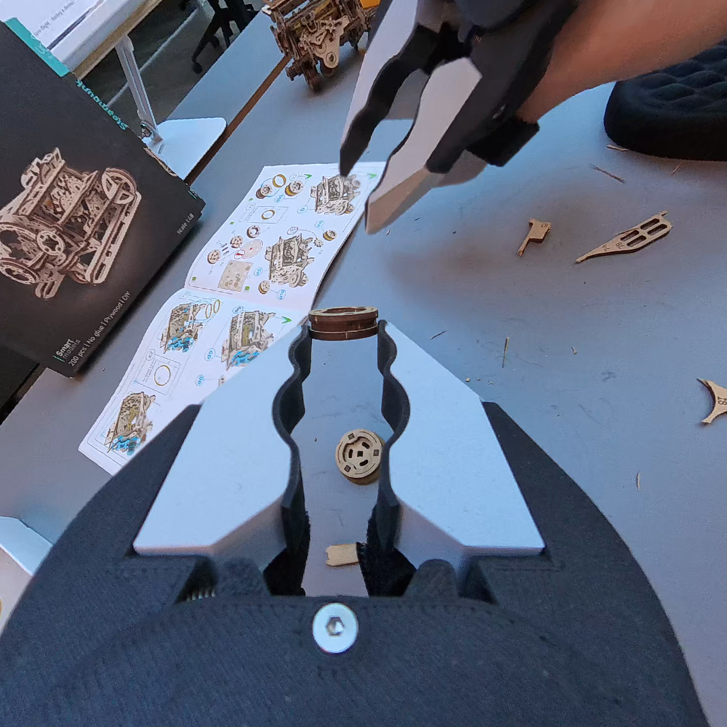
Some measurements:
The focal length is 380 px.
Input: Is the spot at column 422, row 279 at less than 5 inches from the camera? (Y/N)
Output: N
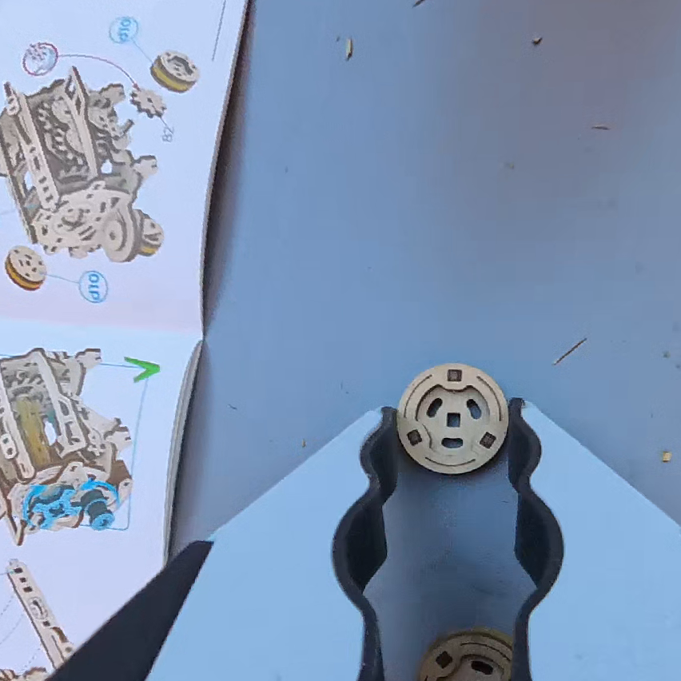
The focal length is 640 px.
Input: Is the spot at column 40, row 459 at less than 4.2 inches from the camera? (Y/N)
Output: N
